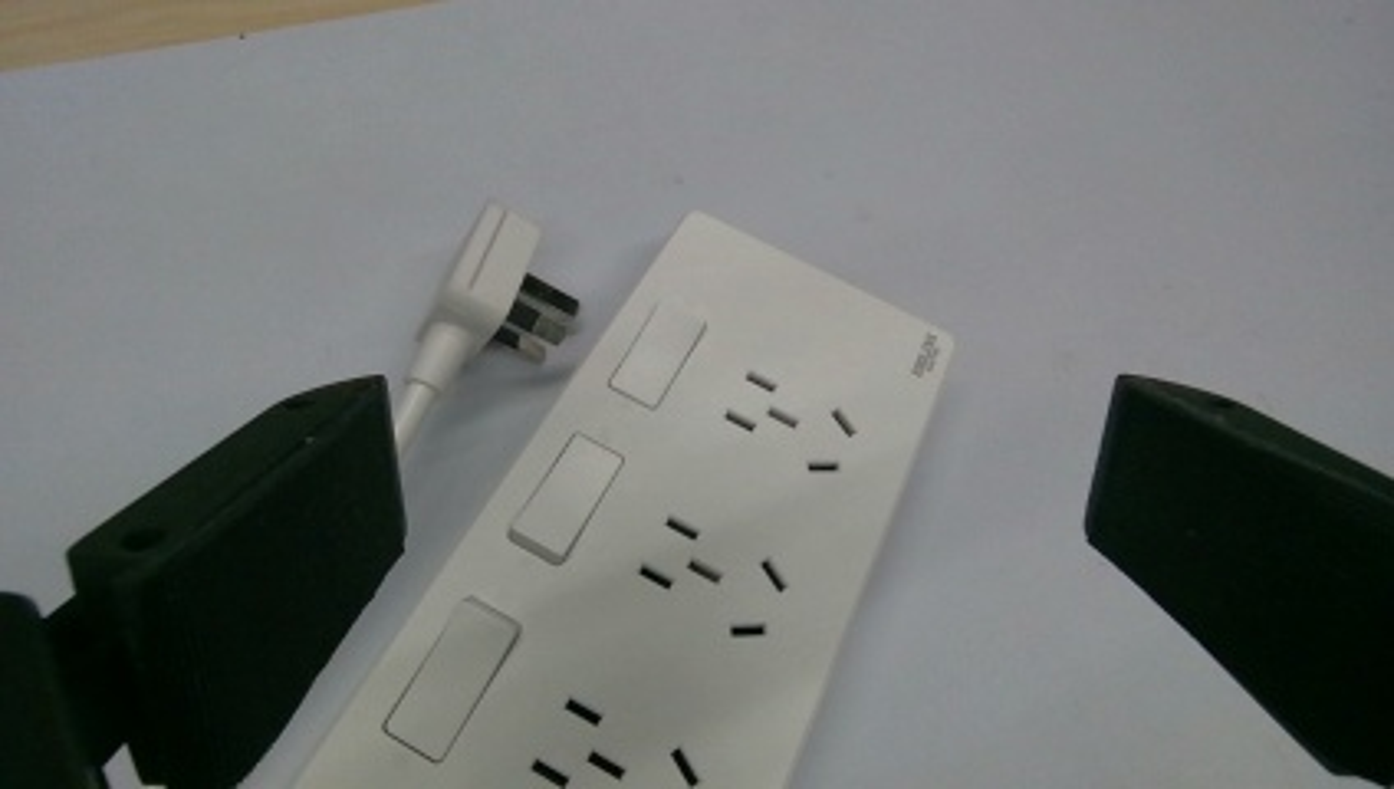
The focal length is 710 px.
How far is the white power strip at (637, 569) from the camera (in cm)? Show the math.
Physical size ≈ 8.4 cm
Edges: (507, 480), (821, 696)
Size in pixels = √((821 - 507)² + (696 - 480)²) = 381 px
Distance from the camera = focal length × physical size / size in pixels = 710 × 8.4 / 381 = 15.7 cm
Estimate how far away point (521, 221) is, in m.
0.188
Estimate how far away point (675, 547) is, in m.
0.162
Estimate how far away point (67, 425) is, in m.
0.181
